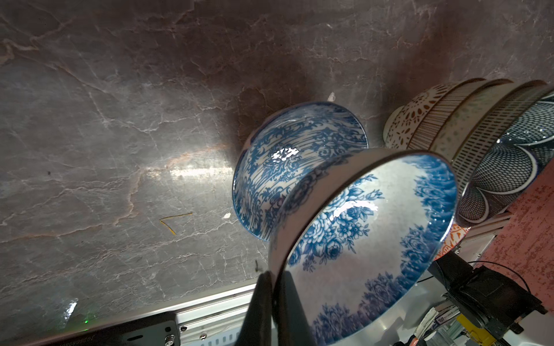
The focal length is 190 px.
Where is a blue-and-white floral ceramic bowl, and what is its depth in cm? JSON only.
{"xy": [310, 132], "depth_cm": 13.5}
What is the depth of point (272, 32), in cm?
15.1
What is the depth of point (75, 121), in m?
0.134
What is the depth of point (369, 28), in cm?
17.6
